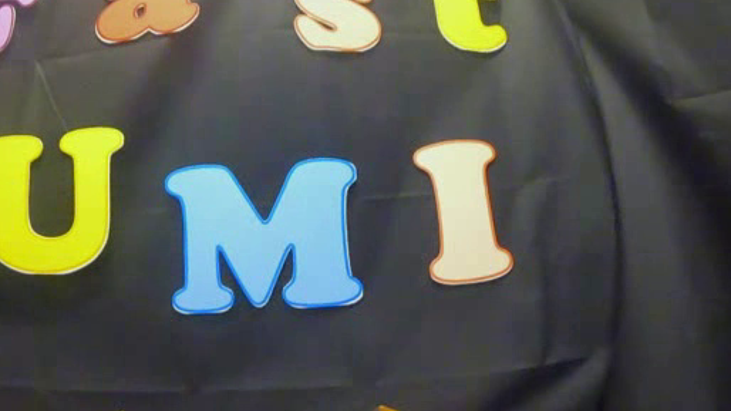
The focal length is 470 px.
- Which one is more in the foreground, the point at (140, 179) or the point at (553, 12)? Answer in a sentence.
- Weighing the point at (140, 179) against the point at (553, 12) for camera distance, the nearer is the point at (140, 179).
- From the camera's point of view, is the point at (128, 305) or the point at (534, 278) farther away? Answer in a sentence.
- Checking the point at (534, 278) against the point at (128, 305), the farther from the camera turns out to be the point at (534, 278).
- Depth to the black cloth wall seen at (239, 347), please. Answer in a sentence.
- Along the camera's viewing axis, the black cloth wall seen at (239, 347) is 814 mm out.
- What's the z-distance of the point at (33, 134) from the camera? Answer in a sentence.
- The distance between the lens and the point at (33, 134) is 773 mm.
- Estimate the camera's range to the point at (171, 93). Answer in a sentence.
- Relative to the camera, the point at (171, 93) sits at a depth of 849 mm.
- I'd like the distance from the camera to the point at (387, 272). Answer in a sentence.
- Measured from the camera, the point at (387, 272) is 874 mm away.
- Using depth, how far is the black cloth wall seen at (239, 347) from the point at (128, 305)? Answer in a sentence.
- As the crow flies, the black cloth wall seen at (239, 347) to the point at (128, 305) is 234 mm.
